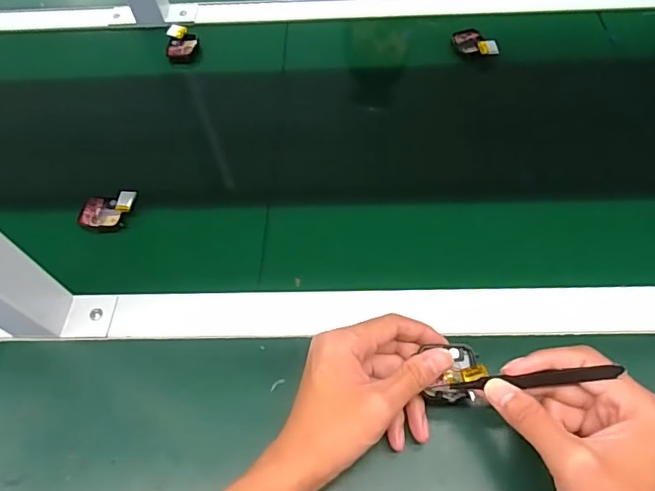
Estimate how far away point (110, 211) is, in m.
0.471
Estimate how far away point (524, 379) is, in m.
0.309
